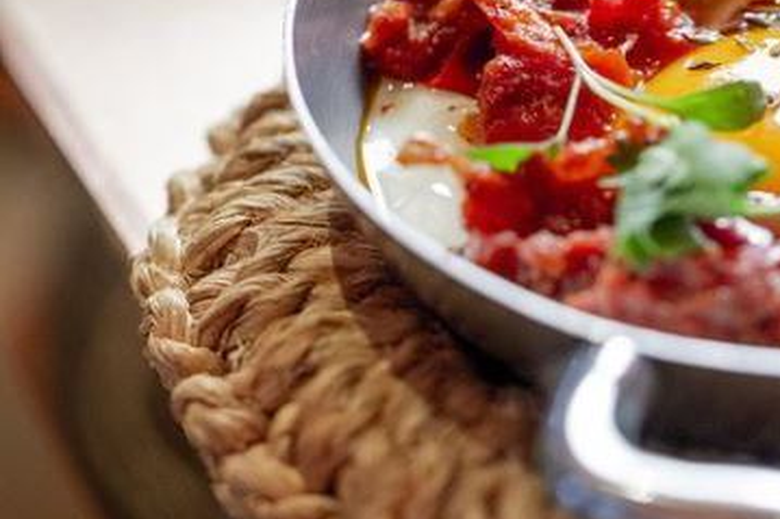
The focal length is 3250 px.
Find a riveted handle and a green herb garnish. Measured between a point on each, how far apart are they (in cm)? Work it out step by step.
Riveted handle: pixel (752, 489), depth ≈ 39.4 cm
Green herb garnish: pixel (637, 105), depth ≈ 47.4 cm
Offset in the image plane ≈ 4.6 cm
Depth offset = 47.4 − 39.4 = 8.0 cm
Distance = √(offset in the image plane² + depth offset²) = √(4.6² + 8.0²) = 9.2 cm
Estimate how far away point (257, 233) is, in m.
0.485
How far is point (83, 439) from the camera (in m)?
0.595
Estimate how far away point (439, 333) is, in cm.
46.7
